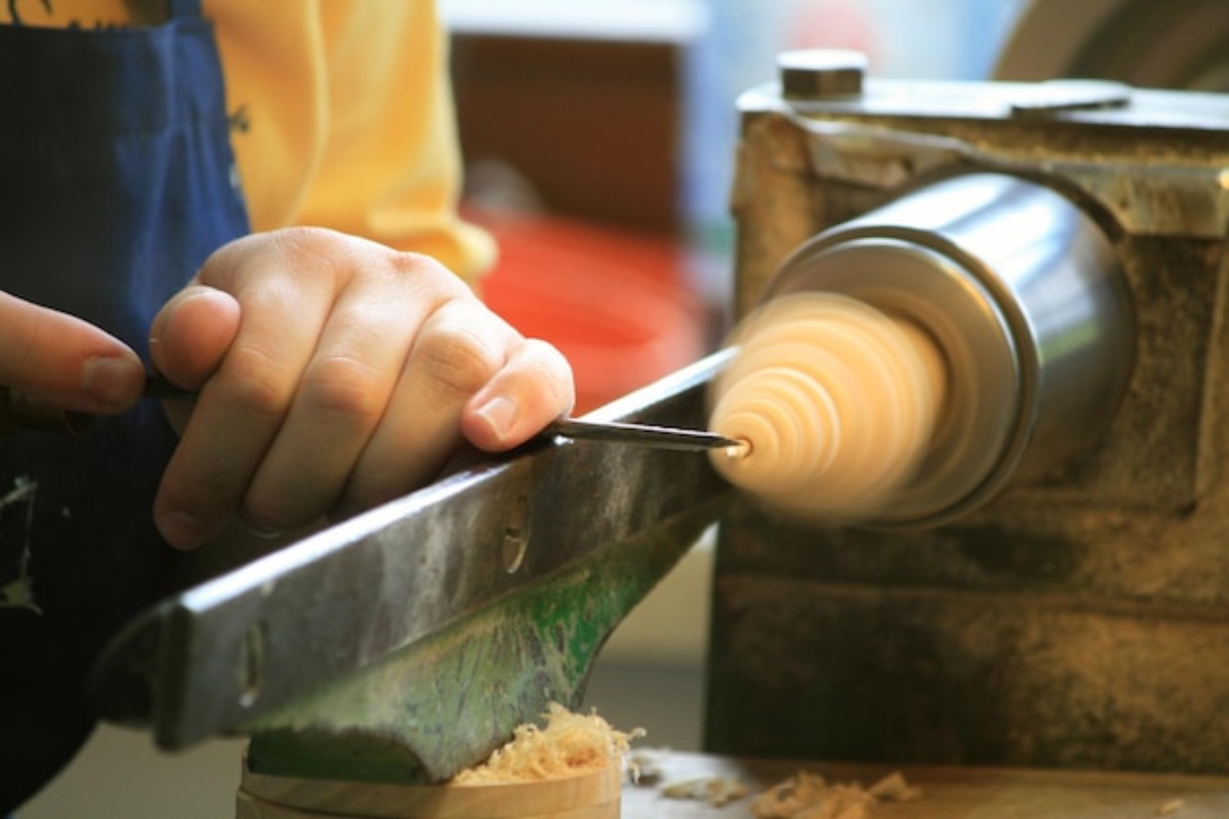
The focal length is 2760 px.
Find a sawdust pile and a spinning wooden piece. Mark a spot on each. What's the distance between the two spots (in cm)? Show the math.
Sawdust pile: at (554, 749), depth ~ 62.7 cm
Spinning wooden piece: at (827, 405), depth ~ 64.0 cm
Gap across the image ~ 10.0 cm
Depth gap = 64.0 - 62.7 = 1.3 cm
Distance = sqrt(gap across the image**2 + depth gap**2) = sqrt(10.0**2 + 1.3**2) = 10.1 cm
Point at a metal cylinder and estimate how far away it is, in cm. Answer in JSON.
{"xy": [988, 327], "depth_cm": 68.1}
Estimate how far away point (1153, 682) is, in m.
0.78
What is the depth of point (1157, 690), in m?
0.78
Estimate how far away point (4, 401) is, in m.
0.62
